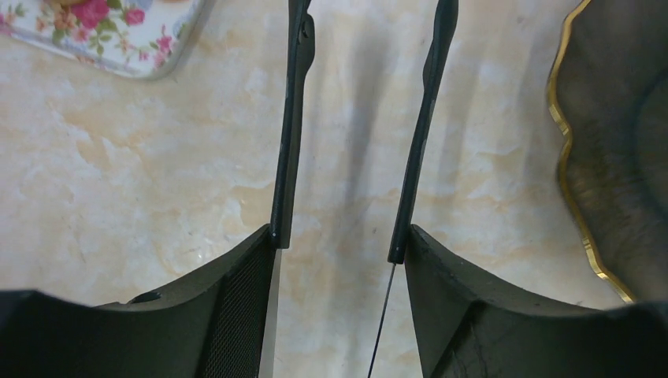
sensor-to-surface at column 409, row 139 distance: 208 mm
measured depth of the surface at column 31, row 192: 211 mm
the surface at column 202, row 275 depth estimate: 91 mm
